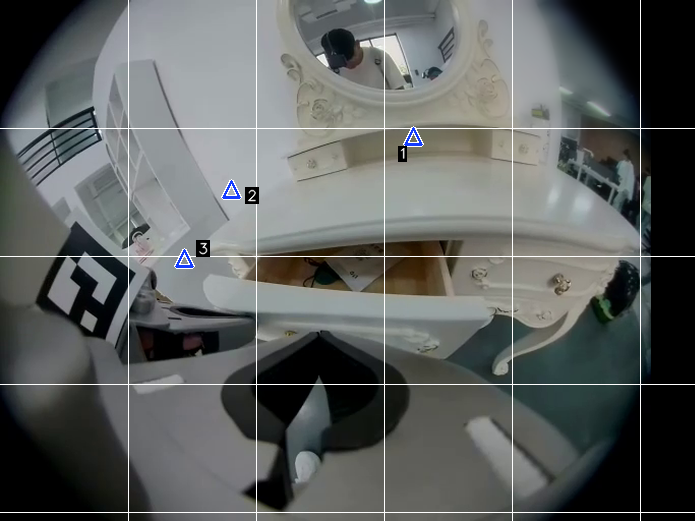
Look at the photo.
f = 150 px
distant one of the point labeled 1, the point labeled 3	the point labeled 3
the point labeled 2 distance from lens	0.725 meters
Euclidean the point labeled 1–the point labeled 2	0.857 meters
